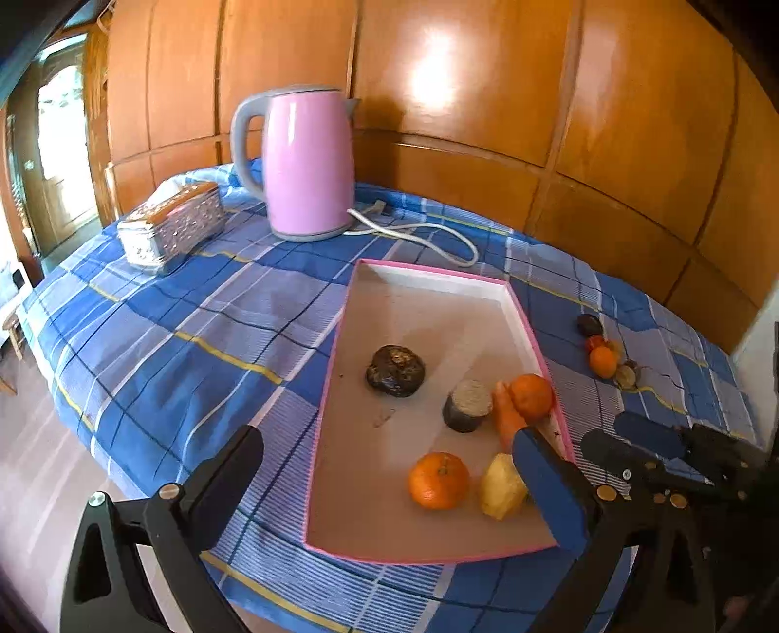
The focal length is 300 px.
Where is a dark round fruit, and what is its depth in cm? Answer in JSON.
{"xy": [395, 370], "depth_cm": 23.5}
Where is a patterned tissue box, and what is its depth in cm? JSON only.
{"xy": [170, 227], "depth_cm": 33.7}
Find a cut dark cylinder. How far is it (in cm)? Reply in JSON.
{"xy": [468, 405], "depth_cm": 21.4}
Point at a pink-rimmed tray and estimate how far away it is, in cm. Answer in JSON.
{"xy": [385, 548], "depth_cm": 15.7}
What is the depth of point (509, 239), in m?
0.52
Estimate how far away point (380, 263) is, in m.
0.35
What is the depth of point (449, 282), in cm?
35.4
